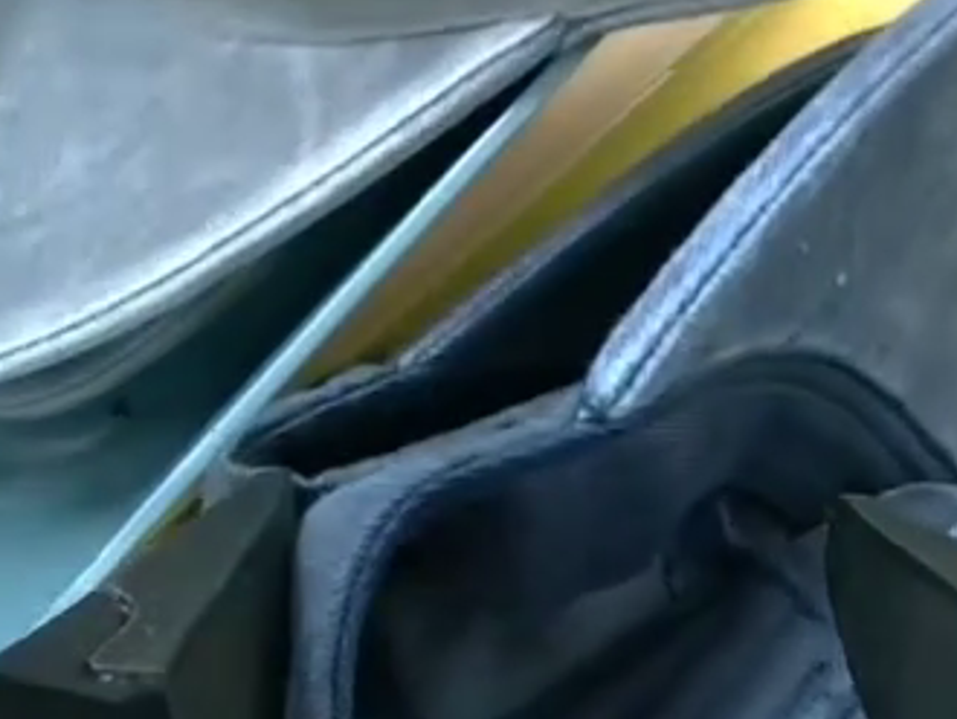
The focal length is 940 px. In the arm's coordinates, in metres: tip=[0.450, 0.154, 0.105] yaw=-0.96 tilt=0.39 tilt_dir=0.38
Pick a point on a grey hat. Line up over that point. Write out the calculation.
Grey hat: at (836, 314)
Spot straight below the gripper: (616, 531)
Gap right in the image ≈ 0.031 m
Gap up in the image ≈ 0.028 m
Image right, in the arm's axes = (cos(yaw), sin(yaw)) = (cos(-0.96), sin(-0.96)) = (0.574, -0.819)
Image up, in the arm's axes = (-sin(yaw), cos(yaw)) = (0.819, 0.574)
Move = gap right · image right + gap up · image up = 0.031 · (0.574, -0.819) + 0.028 · (0.819, 0.574) = (0.041, -0.009) m
Goal = tip + move = (0.450, 0.154) + (0.041, -0.009) = (0.491, 0.145) m
Distance to move = √(0.041² + (-0.009)²) = 0.042 m
Lined up before the move (within 0.02 m)? 0.042 ≥ 0.02, so no
